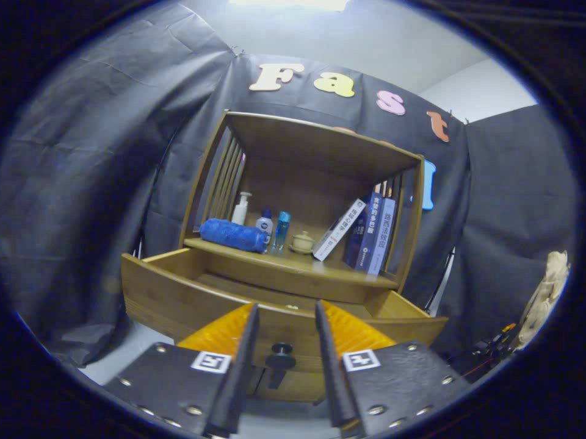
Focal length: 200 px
> How much distance separates the camera from the small lidded jar at (x=302, y=242)? No need to be exact.
65 centimeters
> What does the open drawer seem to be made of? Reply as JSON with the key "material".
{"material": "wood"}
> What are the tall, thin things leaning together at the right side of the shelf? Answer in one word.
Books
> Would the rolled blue towel at (x=233, y=235) be more than 70 centimeters from the camera in this shot?
Nope
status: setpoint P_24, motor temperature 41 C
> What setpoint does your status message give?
The setpoint is P_24.
> How far is the point at (x=264, y=223) from me, looking through this camera? No need to be exact.
68 centimeters
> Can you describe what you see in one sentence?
My gripper is in front of a small wooden cabinet with an open drawer and a shelf holding bottles, books and a rolled blue cloth, with dark sheeting and colourful letters behind it.
